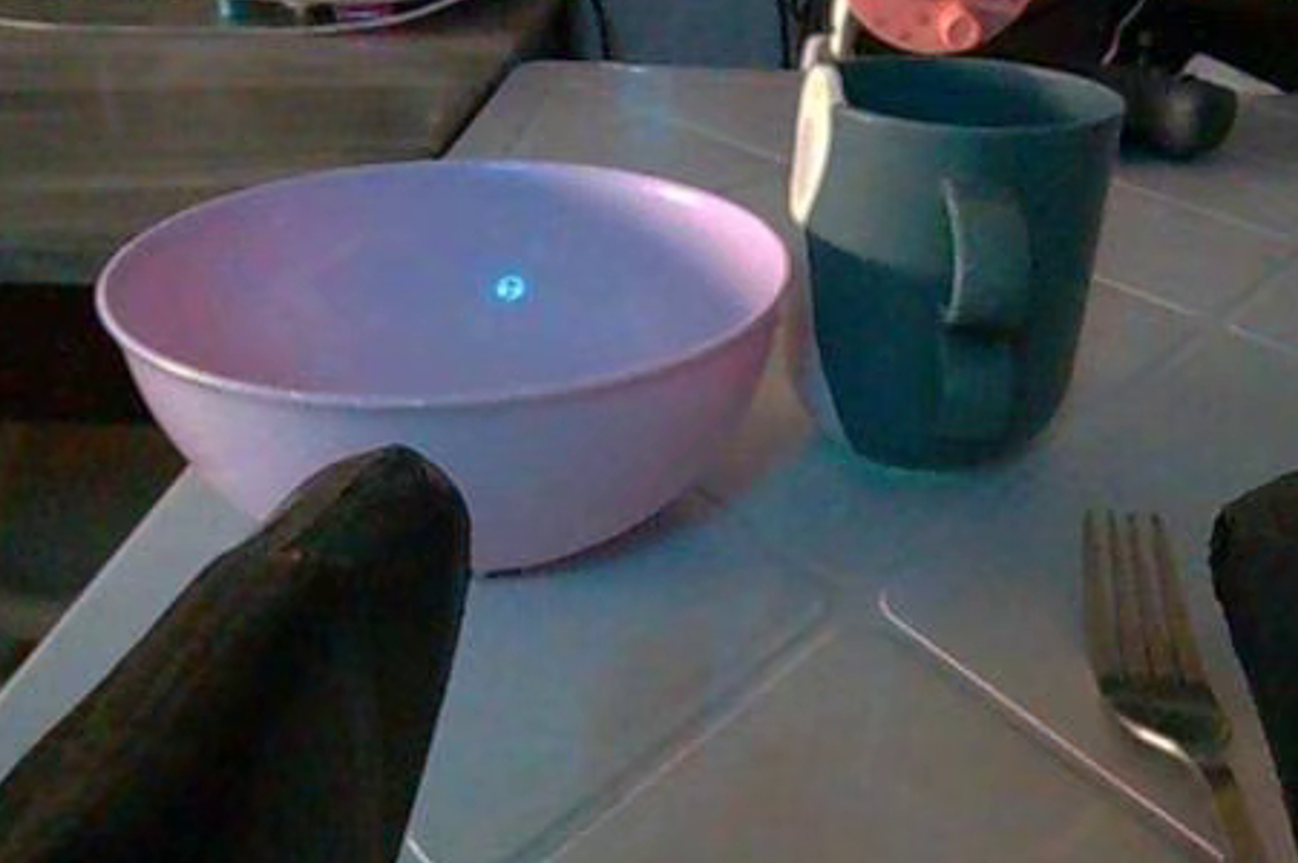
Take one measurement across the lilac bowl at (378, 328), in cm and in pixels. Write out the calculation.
Real size: about 13.3 cm
Endpoints: (111, 263), (740, 416)
Size in pixels = sqrt((740 - 111)^2 + (416 - 263)^2) = 647 px
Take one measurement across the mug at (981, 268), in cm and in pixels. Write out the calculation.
Real size: about 6.9 cm
Endpoints: (806, 239), (1087, 286)
Size in pixels = sqrt((1087 - 806)^2 + (286 - 239)^2) = 285 px
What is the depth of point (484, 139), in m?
0.554
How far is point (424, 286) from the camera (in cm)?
30.4
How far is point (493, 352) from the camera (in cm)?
30.5
